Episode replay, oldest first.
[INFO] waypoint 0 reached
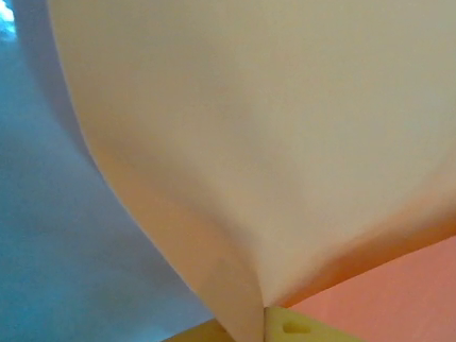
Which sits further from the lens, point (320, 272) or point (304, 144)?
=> Of point (304, 144) and point (320, 272), the more distant from the viewpoint is point (320, 272).
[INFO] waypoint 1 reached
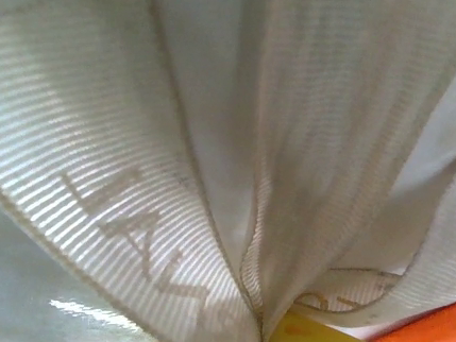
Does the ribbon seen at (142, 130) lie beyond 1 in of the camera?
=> yes
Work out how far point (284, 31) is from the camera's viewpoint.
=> Point (284, 31) lies at roughly 2.2 in from the camera.
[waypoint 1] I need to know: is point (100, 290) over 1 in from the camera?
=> yes
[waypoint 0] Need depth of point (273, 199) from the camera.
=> Point (273, 199) sits 4.1 in from the camera.
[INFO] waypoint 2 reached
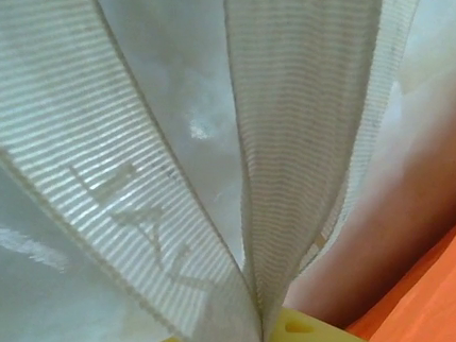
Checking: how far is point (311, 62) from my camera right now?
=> The depth of point (311, 62) is 2.4 in.
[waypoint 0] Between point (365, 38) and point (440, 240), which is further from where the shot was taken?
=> Comparing point (440, 240) with point (365, 38), the object at greater depth is point (440, 240).
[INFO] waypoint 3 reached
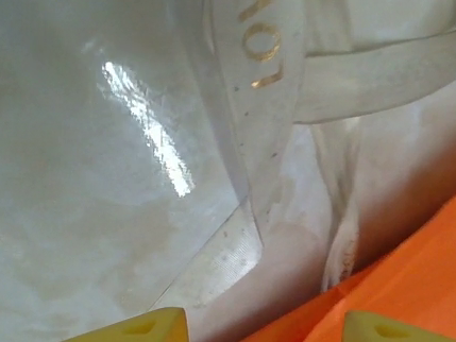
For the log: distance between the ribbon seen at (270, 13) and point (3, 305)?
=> Straight-line distance, the ribbon seen at (270, 13) to point (3, 305): 5.6 in.
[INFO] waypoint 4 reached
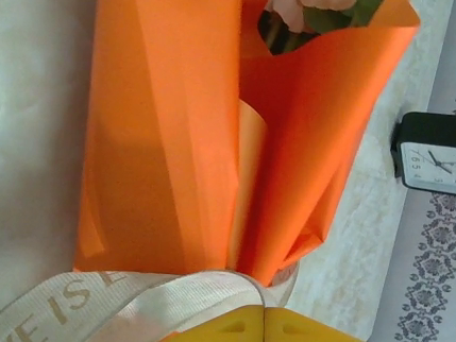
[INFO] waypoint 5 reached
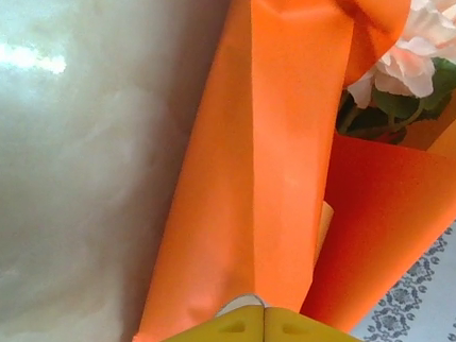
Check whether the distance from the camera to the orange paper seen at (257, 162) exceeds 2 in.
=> yes
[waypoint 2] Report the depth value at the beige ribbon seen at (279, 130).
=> From the look of it, the beige ribbon seen at (279, 130) is 2.7 in from the camera.
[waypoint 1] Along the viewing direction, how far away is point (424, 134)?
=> Point (424, 134) lies at roughly 2.6 in from the camera.
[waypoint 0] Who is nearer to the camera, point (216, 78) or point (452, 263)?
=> Between point (216, 78) and point (452, 263), the one more in the foreground is point (216, 78).
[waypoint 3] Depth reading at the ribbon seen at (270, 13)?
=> The ribbon seen at (270, 13) lies at roughly 5.3 in from the camera.
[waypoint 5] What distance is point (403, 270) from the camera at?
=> The camera sees point (403, 270) at a depth of 5.3 in.
